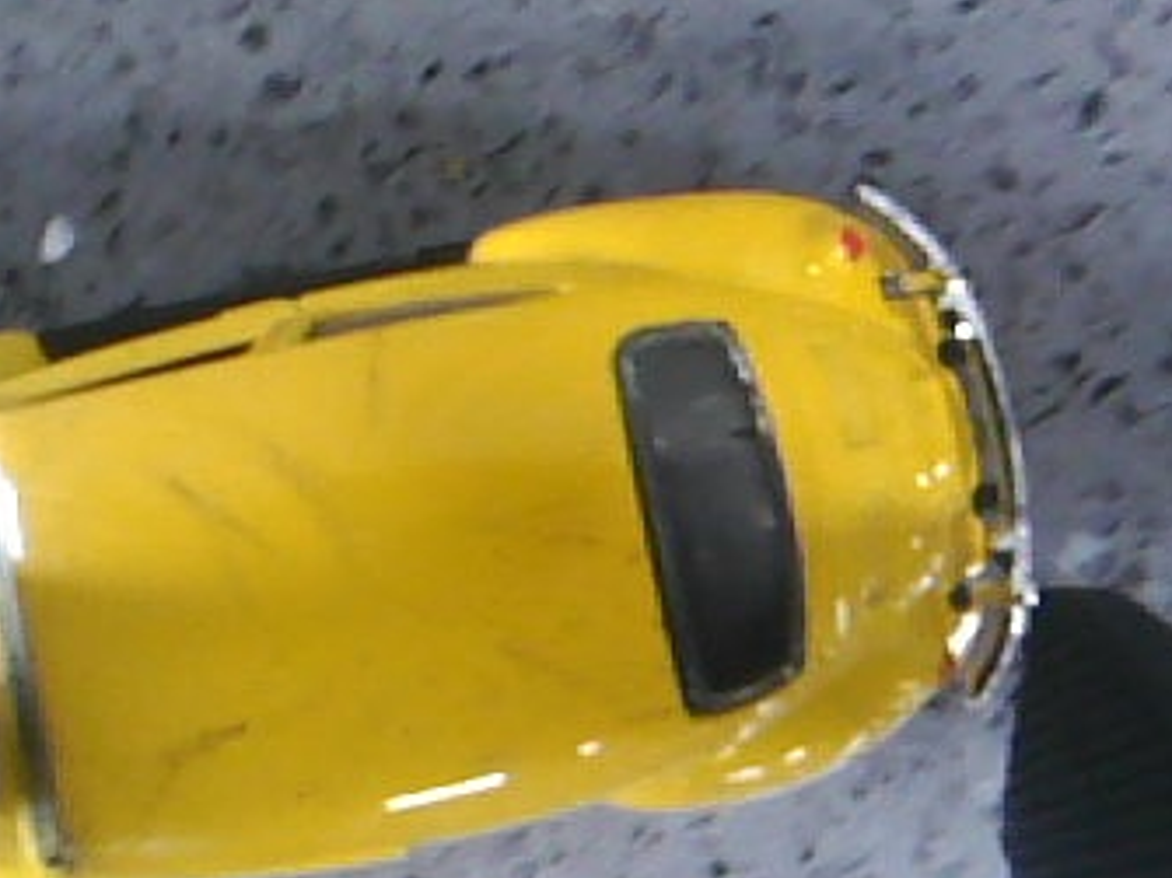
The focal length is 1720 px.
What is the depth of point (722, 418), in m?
0.113
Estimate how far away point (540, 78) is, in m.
0.149
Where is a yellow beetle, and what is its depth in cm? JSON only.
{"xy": [617, 501], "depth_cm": 11.1}
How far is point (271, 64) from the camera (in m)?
0.151
